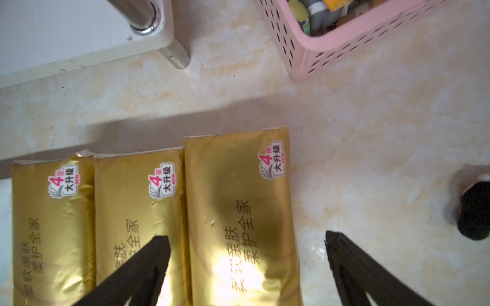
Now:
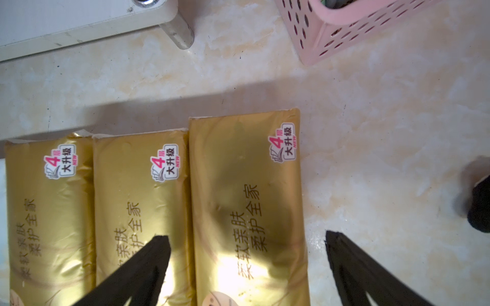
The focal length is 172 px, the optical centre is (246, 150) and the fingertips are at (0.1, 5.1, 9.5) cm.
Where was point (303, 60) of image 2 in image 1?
[292, 77]
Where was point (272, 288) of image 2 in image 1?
[265, 300]
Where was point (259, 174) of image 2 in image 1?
[250, 189]
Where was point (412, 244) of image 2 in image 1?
[405, 253]
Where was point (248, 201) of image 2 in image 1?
[240, 216]
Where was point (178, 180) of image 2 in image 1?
[175, 197]
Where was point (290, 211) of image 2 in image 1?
[280, 225]
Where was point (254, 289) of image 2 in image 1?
[247, 302]
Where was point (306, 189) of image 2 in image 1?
[300, 200]
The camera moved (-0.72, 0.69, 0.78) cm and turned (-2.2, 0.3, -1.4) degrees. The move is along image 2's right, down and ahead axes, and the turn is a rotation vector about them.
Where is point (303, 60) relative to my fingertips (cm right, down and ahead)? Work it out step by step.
Same point in image 1: (292, 77)
Lens distortion: small
Corrected for the turn = (292, 77) rotated by (2.2, -0.3, 1.4) degrees = (294, 70)
Parallax in y = 70 − 60 = 10 px
Pixels from centre = 70 − 150 = -80 px
Depth = (focal length × move down − pixels from centre × move ahead) / parallax = (172 × 0.69 − (-80) × 0.78) / 10 = (118.68 − (-62.4)) / 10 = 181.08 / 10 = 18.1 cm
Right of the camera ≈ 6.0 cm
Down from the camera ≈ -8.9 cm
Offset = (right, down, depth) − fingertips = (6.0, -8.9, 18.1) − (0.1, 5.1, 9.5) = (5.9, -14.0, 8.6) cm
Is that point where the fingertips would close? no
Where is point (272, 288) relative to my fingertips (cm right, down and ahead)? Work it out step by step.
Same point in image 1: (265, 300)
Lens distortion: small
Corrected for the turn = (265, 300) rotated by (2.2, -0.3, 1.4) degrees = (260, 289)
Parallax in x = 260 − 272 = -12 px
Pixels from centre = 260 − 246 = 14 px
Depth = (focal length × move right − pixels from centre × move ahead) / parallax = (172 × (-0.72) − 14 × 0.78) / (-12) = (-123.84 − 10.92) / (-12) = -134.76 / (-12) = 11.2 cm
Right of the camera ≈ 1.7 cm
Down from the camera ≈ 8.4 cm
Offset = (right, down, depth) − fingertips = (1.7, 8.4, 11.2) − (0.1, 5.1, 9.5) = (1.6, 3.3, 1.7) cm
Is that point where the fingertips would close? no
